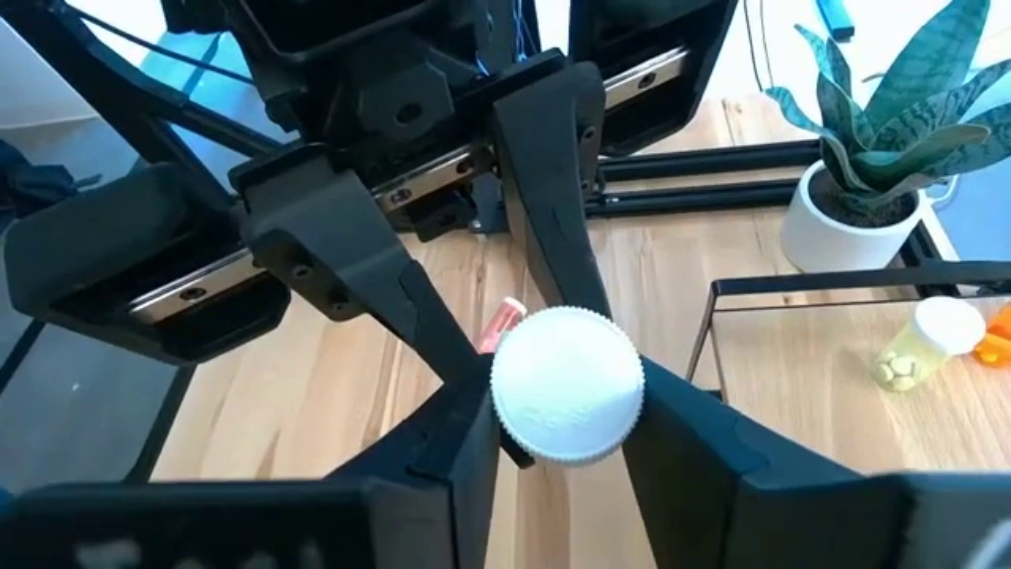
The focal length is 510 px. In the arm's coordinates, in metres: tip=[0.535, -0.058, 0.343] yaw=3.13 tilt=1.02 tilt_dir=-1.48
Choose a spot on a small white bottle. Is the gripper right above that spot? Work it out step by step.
Small white bottle: at (942, 332)
Where the gripper would land: (563, 373)
Error right in the picture ≈ 0.168 m
Error up in the picture ≈ 0.074 m
Picture right, in the arm's axes = (cos(yaw), sin(yaw)) = (cos(3.13), sin(3.13)) = (-1.000, 0.012)
Picture up, in the arm's axes = (-sin(yaw), cos(yaw)) = (-0.012, -1.000)
Move = error right * picture right + error up * picture up = 0.168 * (-1.000, 0.012) + 0.074 * (-0.012, -1.000) = (-0.169, -0.072) m
Goal = tip + move = (0.535, -0.058) + (-0.169, -0.072) = (0.366, -0.130) m
Length of the move = sqrt((-0.169)^2 + (-0.072)^2) = 0.184 m
Lined up (within 0.02 m)? 0.184 >= 0.02, so no
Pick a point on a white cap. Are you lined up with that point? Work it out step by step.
White cap: at (566, 369)
Where the gripper would land: (563, 373)
Error right in the picture ≈ 0.001 m
Error up in the picture ≈ -0.008 m
Picture right, in the arm's axes = (cos(yaw), sin(yaw)) = (cos(3.13), sin(3.13)) = (-1.000, 0.012)
Picture up, in the arm's axes = (-sin(yaw), cos(yaw)) = (-0.012, -1.000)
Move = error right * picture right + error up * picture up = 0.001 * (-1.000, 0.012) + (-0.008) * (-0.012, -1.000) = (-0.001, 0.008) m
Goal = tip + move = (0.535, -0.058) + (-0.001, 0.008) = (0.534, -0.050) m
Length of the move = sqrt((-0.001)^2 + 0.008^2) = 0.008 m
Lined up (within 0.02 m)? 0.008 < 0.02, so yes
